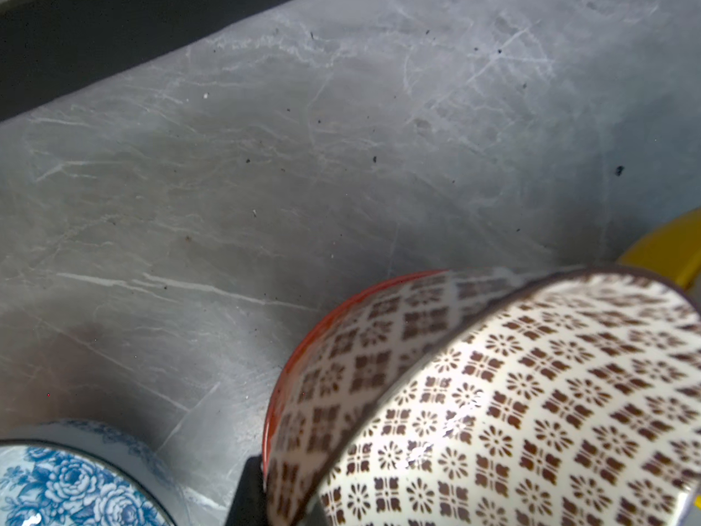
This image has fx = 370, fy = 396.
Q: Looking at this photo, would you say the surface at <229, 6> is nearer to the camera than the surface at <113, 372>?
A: yes
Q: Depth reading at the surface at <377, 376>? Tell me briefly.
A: I'd estimate 6.6 centimeters.
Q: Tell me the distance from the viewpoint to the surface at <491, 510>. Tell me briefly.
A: The depth is 13.7 centimeters.
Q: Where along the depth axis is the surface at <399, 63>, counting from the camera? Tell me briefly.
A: Roughly 17.0 centimeters from the viewpoint.
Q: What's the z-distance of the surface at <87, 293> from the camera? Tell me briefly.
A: About 15.5 centimeters.
